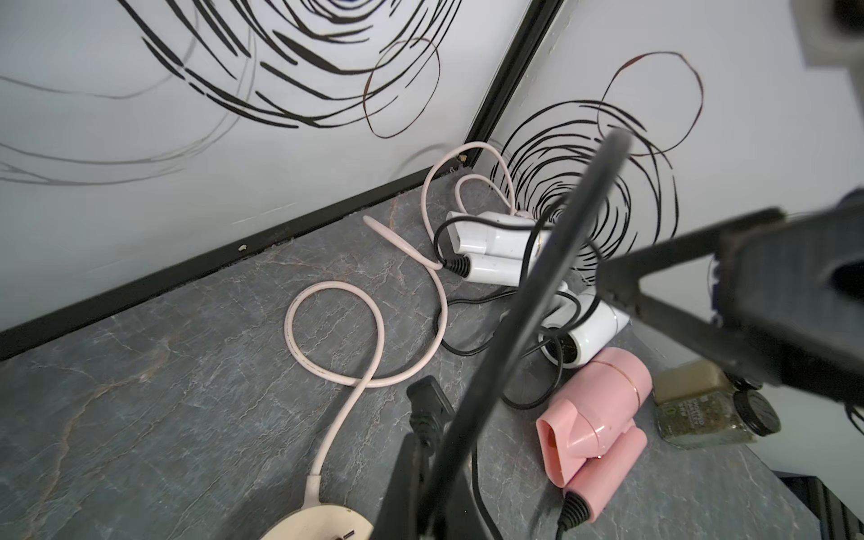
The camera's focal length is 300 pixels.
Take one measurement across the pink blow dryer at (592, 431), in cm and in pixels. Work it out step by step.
True span ≈ 16.2 cm
Edges: (556, 485), (640, 361)
Apparent span = √((640 − 556)² + (485 − 361)²) = 150 px
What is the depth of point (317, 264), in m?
0.346
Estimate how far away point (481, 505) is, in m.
0.276
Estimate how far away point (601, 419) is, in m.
0.299
